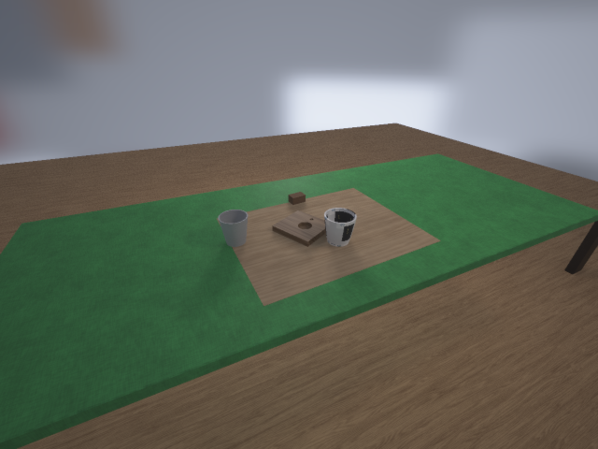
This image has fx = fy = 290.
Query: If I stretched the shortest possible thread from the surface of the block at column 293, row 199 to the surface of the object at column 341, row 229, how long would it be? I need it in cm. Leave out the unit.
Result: 21.0
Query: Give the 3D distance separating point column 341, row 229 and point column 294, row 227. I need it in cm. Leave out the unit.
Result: 14.9
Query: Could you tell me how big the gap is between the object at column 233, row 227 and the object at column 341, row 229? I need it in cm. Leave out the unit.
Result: 20.1
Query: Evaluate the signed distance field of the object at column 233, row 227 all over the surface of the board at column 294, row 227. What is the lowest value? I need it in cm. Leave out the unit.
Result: 8.0
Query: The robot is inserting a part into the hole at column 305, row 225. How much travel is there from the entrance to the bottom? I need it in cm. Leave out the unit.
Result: 1.3
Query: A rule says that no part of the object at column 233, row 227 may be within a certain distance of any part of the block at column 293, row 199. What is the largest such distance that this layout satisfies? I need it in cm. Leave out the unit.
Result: 23.4
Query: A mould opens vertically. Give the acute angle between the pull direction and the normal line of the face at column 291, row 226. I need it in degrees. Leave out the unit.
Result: 0
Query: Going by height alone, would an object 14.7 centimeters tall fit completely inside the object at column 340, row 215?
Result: Nope.
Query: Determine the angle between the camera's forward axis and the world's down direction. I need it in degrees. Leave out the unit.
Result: 59
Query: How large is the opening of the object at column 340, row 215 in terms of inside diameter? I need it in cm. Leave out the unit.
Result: 7.7
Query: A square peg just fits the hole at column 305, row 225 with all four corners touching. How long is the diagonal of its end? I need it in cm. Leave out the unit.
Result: 4.1
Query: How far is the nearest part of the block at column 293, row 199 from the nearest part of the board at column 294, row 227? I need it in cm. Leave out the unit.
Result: 7.0
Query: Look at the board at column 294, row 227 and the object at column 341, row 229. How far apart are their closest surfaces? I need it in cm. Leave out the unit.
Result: 1.4
